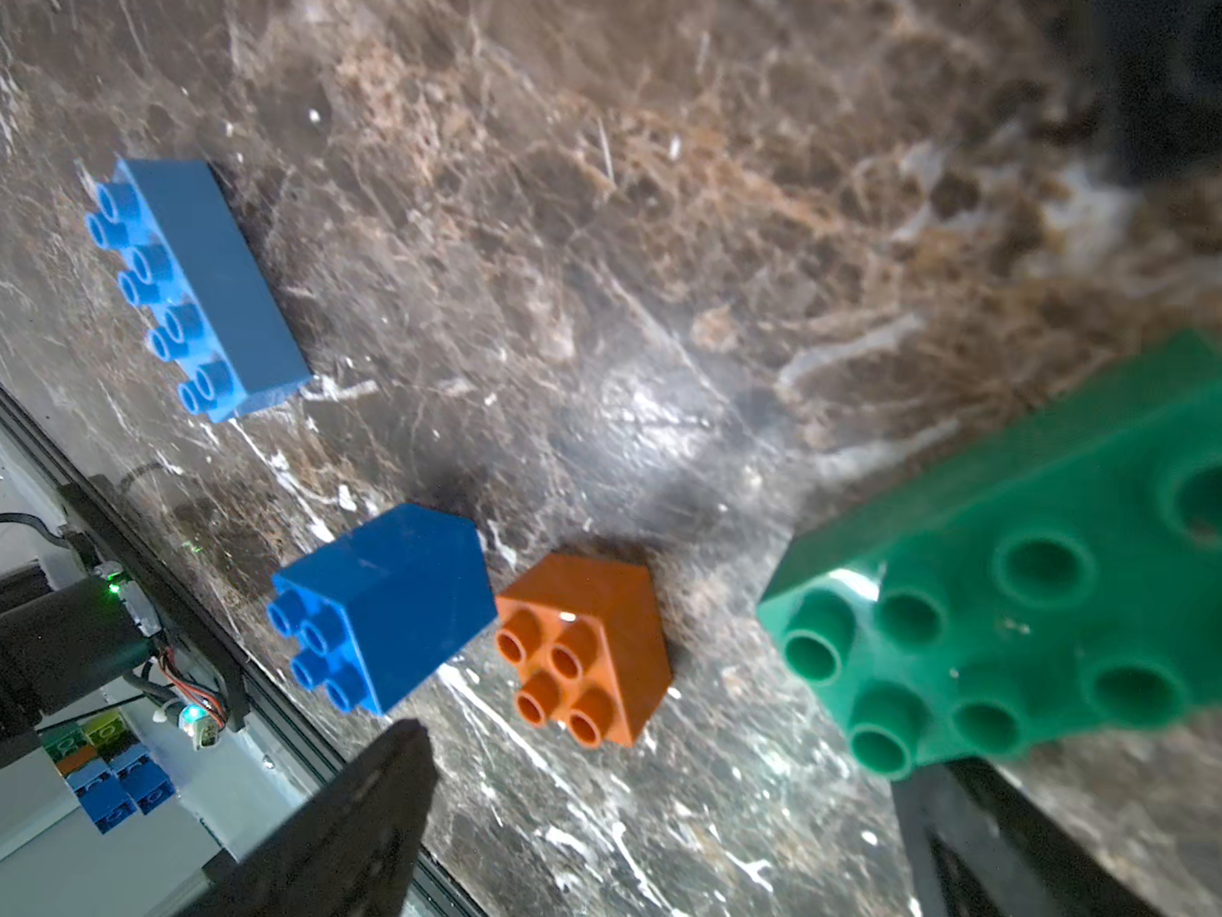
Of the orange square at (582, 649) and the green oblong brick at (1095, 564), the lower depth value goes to the green oblong brick.
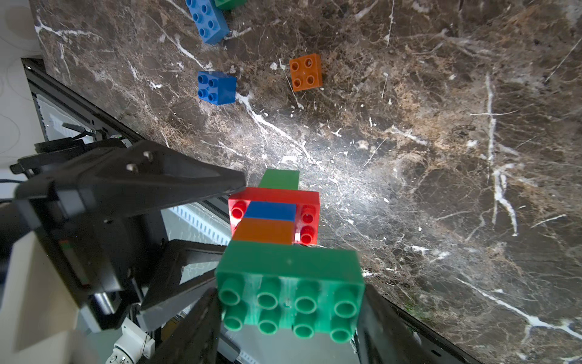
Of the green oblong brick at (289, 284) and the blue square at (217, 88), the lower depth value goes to the green oblong brick.
